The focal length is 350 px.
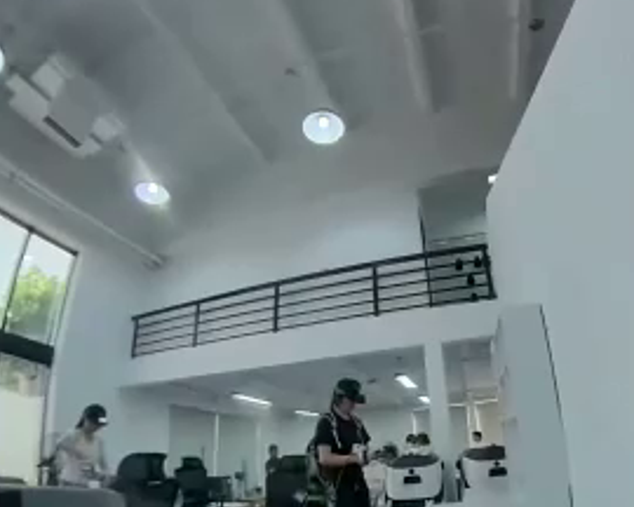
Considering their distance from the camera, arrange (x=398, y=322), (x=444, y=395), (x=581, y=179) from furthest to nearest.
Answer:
(x=398, y=322)
(x=444, y=395)
(x=581, y=179)

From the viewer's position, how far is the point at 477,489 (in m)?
2.419

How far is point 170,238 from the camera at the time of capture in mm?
7588

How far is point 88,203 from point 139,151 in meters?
1.565

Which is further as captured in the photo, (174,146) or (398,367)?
(174,146)

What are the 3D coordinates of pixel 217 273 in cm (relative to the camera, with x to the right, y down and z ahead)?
(-175.6, 31.7, 633.7)

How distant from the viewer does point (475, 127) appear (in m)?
5.477

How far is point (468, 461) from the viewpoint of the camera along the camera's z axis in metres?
2.702

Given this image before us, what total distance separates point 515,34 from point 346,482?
595.1 centimetres

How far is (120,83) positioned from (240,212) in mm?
2932

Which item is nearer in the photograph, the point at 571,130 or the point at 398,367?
the point at 571,130

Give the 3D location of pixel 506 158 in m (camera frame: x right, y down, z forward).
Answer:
(1.375, -0.780, 2.439)

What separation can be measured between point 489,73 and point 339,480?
5.867 m

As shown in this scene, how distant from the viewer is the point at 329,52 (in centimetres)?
506.3

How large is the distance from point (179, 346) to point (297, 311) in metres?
2.212

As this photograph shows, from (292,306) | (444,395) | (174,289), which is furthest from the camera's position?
(174,289)

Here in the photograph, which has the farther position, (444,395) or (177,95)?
(177,95)

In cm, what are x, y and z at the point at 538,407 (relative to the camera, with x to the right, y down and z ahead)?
(120.1, 81.1, 153.1)

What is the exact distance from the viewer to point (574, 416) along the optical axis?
1.256m

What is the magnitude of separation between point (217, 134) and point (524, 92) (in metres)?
4.982

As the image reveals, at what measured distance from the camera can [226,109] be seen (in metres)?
5.612

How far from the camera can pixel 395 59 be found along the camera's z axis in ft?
16.642

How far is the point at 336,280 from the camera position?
5277mm
